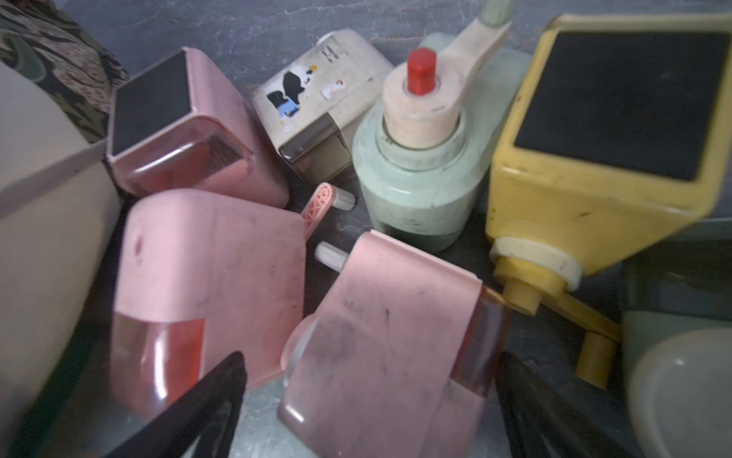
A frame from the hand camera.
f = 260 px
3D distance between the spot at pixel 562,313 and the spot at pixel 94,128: 11.4 inches
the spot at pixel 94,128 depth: 6.7 inches
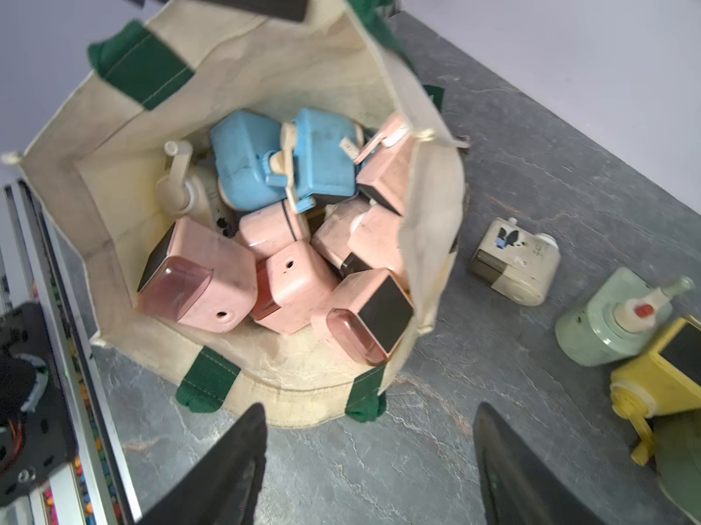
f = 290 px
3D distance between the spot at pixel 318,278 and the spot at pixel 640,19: 18.5 inches
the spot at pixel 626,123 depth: 15.0 inches
